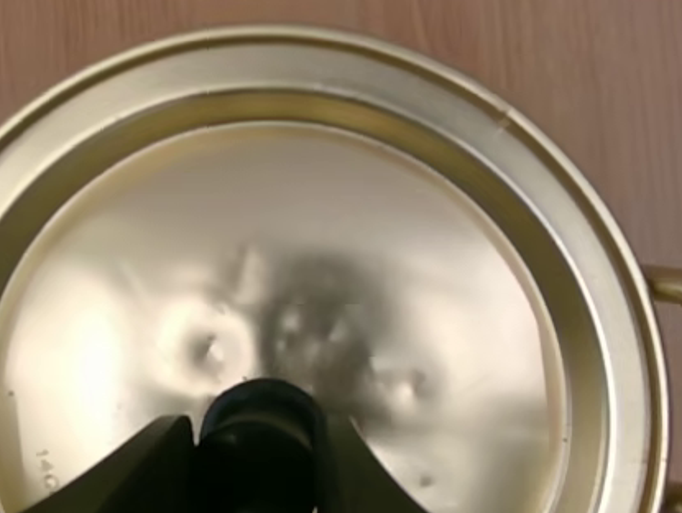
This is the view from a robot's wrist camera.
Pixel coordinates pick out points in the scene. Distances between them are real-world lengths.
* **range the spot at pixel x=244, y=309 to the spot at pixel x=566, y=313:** 3.0 inches
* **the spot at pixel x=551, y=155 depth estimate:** 5.4 inches
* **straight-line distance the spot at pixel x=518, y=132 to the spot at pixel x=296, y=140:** 2.0 inches
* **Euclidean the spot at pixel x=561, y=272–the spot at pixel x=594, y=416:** 1.3 inches
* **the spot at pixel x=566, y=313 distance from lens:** 5.6 inches
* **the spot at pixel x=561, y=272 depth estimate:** 5.6 inches
